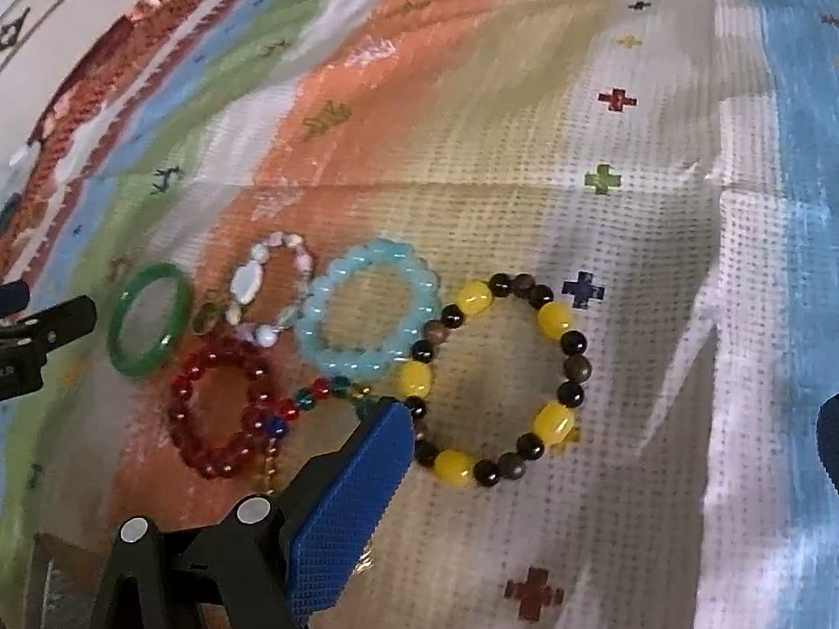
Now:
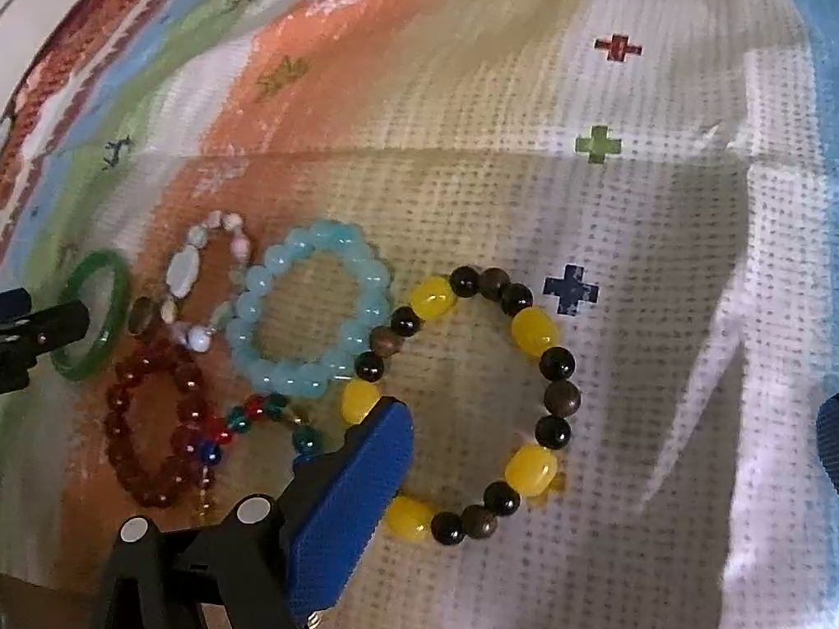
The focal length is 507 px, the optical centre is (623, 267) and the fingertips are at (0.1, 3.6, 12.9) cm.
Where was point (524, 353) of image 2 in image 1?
[548, 338]
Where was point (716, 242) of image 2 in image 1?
[695, 252]
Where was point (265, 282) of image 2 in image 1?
[328, 289]
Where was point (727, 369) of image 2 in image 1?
[704, 345]
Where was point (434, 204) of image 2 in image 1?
[472, 227]
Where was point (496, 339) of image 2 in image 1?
[525, 327]
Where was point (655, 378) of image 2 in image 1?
[648, 354]
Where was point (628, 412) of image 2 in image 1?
[628, 380]
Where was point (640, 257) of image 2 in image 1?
[636, 265]
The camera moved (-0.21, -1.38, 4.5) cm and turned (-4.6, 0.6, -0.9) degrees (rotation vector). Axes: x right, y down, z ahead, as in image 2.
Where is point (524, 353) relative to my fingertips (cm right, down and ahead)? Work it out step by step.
In image 1: (548, 338)
Lens distortion: small
With the camera's turn undone = (548, 338) rotated by (4.6, -0.6, 0.9) degrees = (542, 296)
Parallax in y = 296 - 353 = -57 px
Pixels from centre = 296 - 267 = 29 px
Depth = (focal length · move down - pixels from centre · move ahead) / parallax = (507 · (-1.38) - 29 · 4.5) / (-57) = (-699.66 - 130.5) / (-57) = -830.16 / (-57) = 14.6 cm
Right of the camera = (x - centre x) · depth / focal length = (524 - 623) · 14.6 / 507 = -2.9 cm
Down from the camera = (y - centre y) · depth / focal length = (353 - 267) · 14.6 / 507 = 2.5 cm
Offset = (right, down, depth) - fingertips = (-2.9, 2.5, 14.6) - (0.1, 3.6, 12.9) = (-3.0, -1.1, 1.7) cm
Between the fingers? no
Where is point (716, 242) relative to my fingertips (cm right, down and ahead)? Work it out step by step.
In image 1: (695, 252)
Lens distortion: small
With the camera's turn undone = (695, 252) rotated by (4.6, -0.6, 0.9) degrees = (691, 212)
Parallax in y = 212 - 242 = -30 px
Pixels from centre = 212 - 267 = -55 px
Depth = (focal length · move down - pixels from centre · move ahead) / parallax = (507 · (-1.38) - (-55) · 4.5) / (-30) = (-699.66 - (-247.5)) / (-30) = -452.16 / (-30) = 15.1 cm
Right of the camera = (x - centre x) · depth / focal length = (716 - 623) · 15.1 / 507 = 2.8 cm
Down from the camera = (y - centre y) · depth / focal length = (242 - 267) · 15.1 / 507 = -0.7 cm
Offset = (right, down, depth) - fingertips = (2.8, -0.7, 15.1) - (0.1, 3.6, 12.9) = (2.7, -4.3, 2.2) cm
Between the fingers? no
